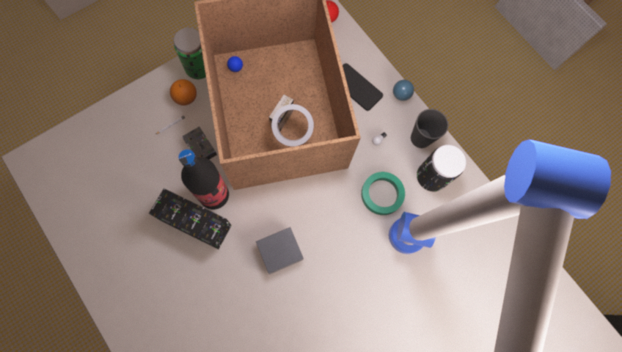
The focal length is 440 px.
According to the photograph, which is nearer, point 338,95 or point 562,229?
point 562,229

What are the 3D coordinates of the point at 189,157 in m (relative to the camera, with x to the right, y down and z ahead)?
(-0.228, -0.035, 0.824)

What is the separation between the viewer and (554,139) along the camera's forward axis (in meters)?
2.164

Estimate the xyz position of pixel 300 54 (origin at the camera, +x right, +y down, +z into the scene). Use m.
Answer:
(-0.030, -0.340, 1.231)

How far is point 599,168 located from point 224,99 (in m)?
0.935

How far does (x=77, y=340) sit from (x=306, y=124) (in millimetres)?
1420

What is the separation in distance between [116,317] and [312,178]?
57.0 centimetres

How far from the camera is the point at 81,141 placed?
1.138 m

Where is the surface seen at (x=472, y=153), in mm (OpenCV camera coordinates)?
(783, -108, 2126)

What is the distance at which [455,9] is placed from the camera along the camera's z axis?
2353 millimetres

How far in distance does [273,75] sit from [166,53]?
4.030 ft

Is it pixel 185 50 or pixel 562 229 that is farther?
pixel 185 50

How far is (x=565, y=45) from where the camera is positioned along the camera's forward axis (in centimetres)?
213.2

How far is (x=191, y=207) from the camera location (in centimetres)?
101.2

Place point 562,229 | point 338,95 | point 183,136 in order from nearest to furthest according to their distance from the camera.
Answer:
point 562,229
point 338,95
point 183,136

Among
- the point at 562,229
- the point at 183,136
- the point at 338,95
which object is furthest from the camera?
the point at 183,136

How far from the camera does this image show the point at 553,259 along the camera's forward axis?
469 mm

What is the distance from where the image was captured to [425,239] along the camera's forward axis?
95.0 centimetres

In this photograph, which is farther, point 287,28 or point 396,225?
point 287,28

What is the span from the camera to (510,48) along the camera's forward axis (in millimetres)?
2299

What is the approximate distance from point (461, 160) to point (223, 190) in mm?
558

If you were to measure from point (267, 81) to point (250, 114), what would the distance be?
106 millimetres

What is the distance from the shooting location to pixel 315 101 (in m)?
1.193
